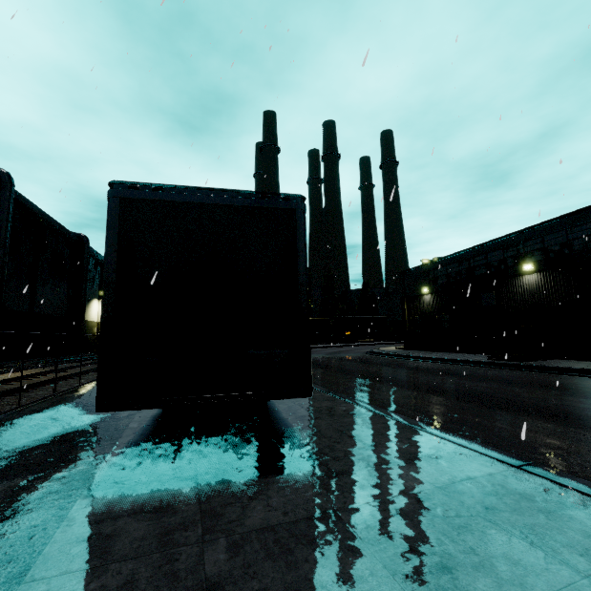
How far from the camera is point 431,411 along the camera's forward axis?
7.78 meters

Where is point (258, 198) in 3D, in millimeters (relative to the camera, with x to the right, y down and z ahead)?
(-532, -1396, 4358)

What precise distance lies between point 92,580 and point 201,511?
1.01 m

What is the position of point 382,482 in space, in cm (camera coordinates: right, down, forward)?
(100, 216, 356)

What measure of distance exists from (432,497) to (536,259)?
20.9 meters

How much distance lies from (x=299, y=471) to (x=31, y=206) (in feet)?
127

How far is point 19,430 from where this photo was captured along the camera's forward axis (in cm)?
727

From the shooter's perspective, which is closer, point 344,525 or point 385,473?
point 344,525

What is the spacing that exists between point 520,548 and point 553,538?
35 cm

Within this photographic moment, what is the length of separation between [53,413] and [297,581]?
9.07 meters

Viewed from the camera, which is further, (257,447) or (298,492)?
(257,447)

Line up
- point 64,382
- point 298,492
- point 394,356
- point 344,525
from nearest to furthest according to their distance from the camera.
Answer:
point 344,525, point 298,492, point 64,382, point 394,356

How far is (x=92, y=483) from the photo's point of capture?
12.1 ft

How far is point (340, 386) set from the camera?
11853 millimetres

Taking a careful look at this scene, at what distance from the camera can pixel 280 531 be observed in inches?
107

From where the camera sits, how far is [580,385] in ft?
35.3

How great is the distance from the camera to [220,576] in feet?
7.28

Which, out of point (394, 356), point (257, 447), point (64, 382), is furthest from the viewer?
point (394, 356)

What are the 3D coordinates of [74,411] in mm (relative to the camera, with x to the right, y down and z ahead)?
(-6342, 3348, 8750)

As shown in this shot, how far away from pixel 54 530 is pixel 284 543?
9.80ft

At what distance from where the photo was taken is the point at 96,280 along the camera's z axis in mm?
50259

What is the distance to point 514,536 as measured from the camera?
2.59 m

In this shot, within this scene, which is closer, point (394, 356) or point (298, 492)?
point (298, 492)
